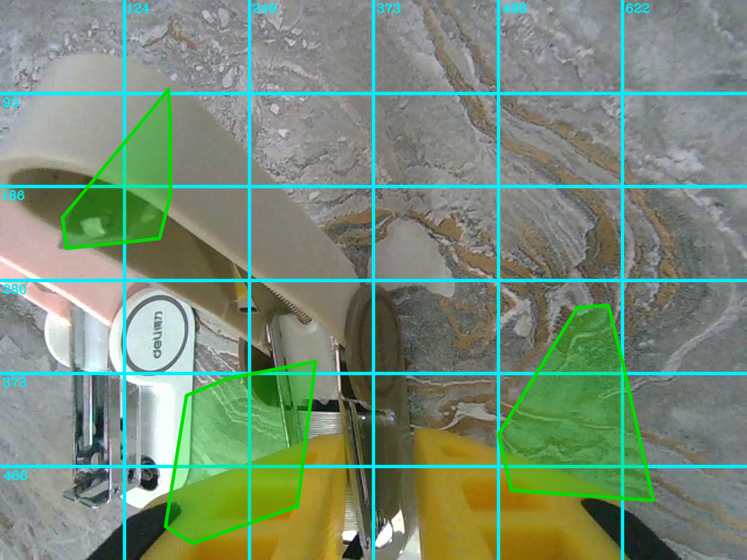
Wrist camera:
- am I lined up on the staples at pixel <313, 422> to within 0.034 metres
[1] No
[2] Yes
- [2]
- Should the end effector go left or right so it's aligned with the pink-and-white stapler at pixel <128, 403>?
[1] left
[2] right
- [1]
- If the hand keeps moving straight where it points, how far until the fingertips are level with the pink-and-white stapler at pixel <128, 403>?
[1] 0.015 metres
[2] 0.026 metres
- [2]
